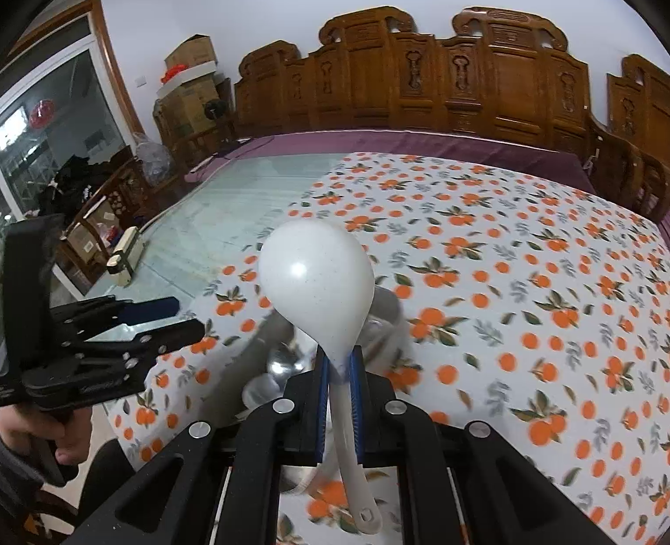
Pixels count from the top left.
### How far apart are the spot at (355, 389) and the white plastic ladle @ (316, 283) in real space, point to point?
~4.9 centimetres

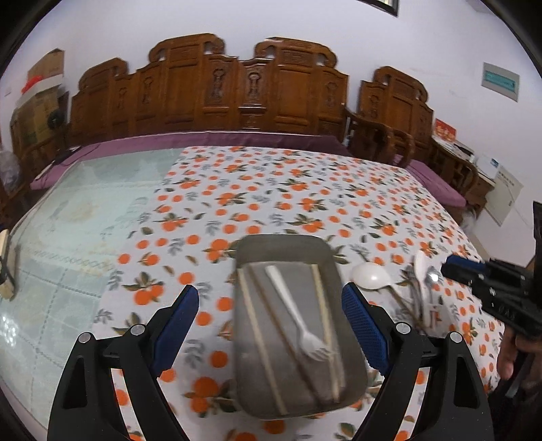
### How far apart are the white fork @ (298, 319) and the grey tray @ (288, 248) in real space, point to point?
~9.6 centimetres

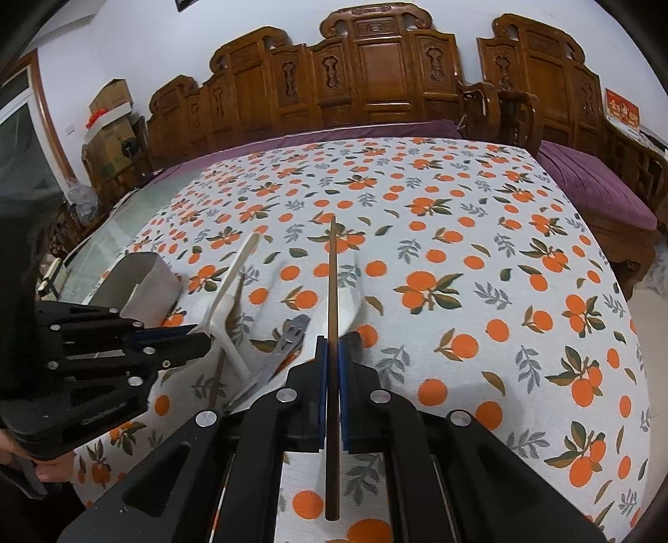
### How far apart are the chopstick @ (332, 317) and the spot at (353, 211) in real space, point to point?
~21.5 centimetres

